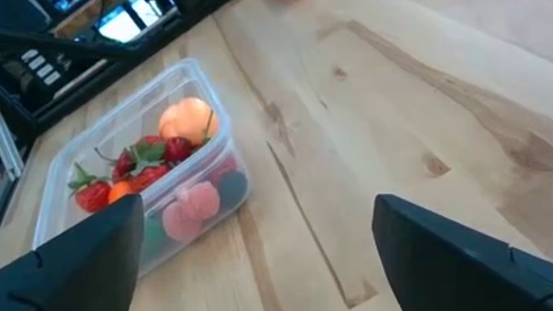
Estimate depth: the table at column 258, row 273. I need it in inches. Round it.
The table at column 258, row 273 sits about 11 in away.
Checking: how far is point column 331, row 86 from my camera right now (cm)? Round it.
The camera is 37 cm from point column 331, row 86.
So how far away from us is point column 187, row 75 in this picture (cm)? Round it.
About 41 cm.
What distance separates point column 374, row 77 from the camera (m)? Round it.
It's 0.35 m away.
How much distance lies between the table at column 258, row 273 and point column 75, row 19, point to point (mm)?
Roughly 1676 mm in a straight line.
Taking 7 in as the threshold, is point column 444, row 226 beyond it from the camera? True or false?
false
